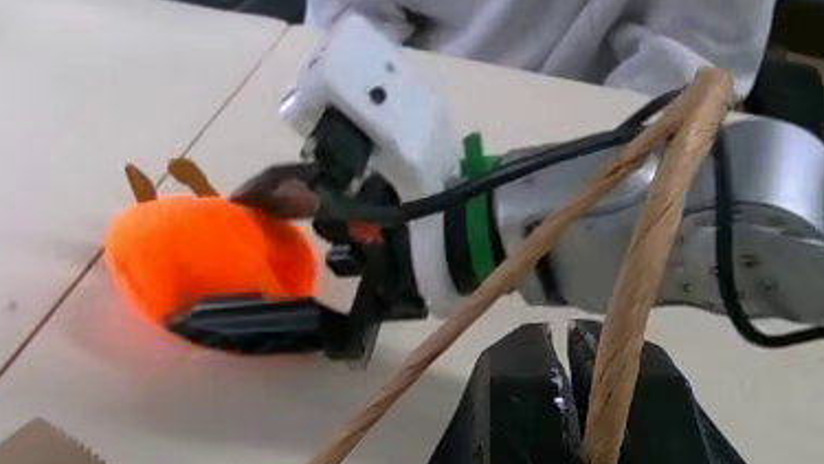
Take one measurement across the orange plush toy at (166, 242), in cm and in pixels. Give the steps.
True span: about 7.1 cm
Edges: (107, 254), (277, 220)
Apparent span = sqrt((277 - 107)^2 + (254 - 220)^2) = 173 px
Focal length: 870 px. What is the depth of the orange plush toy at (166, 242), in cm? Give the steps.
Depth = focal length * true span / apparent span = 870 * 7.1 / 173 = 35.7 cm
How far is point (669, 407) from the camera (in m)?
0.07
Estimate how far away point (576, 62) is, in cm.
83.1
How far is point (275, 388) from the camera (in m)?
0.35
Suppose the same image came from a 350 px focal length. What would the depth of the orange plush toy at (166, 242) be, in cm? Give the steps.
Depth = focal length * true span / apparent span = 350 * 7.1 / 173 = 14.4 cm
